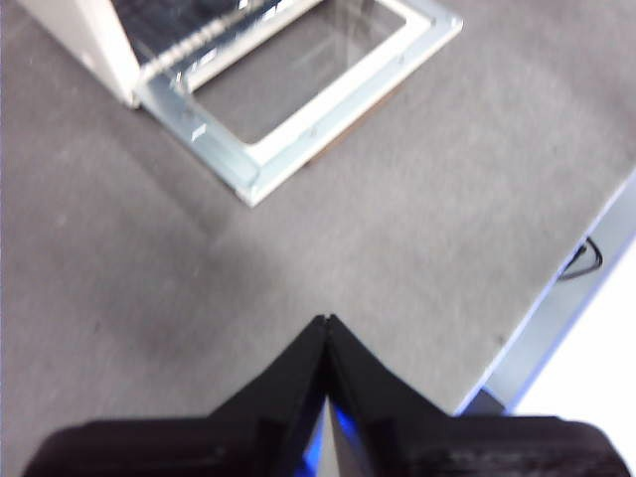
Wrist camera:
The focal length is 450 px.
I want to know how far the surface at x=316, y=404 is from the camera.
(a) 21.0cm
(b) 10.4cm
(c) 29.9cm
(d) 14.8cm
b
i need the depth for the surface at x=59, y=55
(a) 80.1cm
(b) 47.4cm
b
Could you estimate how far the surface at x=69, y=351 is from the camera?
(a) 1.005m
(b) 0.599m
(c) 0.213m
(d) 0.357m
d
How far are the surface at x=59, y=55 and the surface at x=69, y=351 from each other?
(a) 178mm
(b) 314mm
b
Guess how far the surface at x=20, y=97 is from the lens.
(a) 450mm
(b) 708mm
a
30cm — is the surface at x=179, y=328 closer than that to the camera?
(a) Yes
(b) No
b
